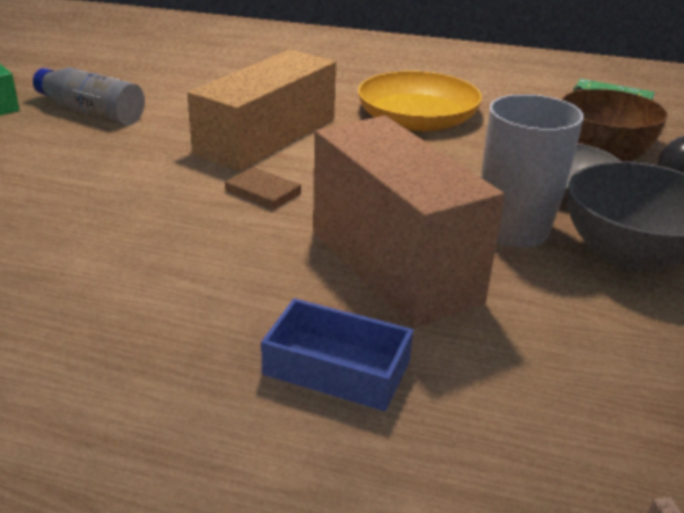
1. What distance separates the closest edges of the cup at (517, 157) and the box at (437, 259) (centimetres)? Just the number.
5.7
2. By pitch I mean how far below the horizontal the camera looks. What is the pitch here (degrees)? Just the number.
33
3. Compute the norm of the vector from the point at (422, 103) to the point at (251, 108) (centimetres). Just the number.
25.2
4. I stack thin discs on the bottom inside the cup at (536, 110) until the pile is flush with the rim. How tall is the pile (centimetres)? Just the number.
10.4
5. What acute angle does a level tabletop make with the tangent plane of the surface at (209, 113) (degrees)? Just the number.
90
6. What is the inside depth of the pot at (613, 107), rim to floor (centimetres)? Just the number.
4.1
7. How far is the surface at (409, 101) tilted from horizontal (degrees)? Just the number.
0
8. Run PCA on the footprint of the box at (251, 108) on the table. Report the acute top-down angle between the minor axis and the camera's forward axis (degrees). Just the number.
56
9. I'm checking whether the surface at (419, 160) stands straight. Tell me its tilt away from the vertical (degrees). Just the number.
90
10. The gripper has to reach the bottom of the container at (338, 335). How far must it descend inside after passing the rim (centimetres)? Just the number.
2.5
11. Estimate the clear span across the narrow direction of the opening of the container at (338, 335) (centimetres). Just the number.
4.7
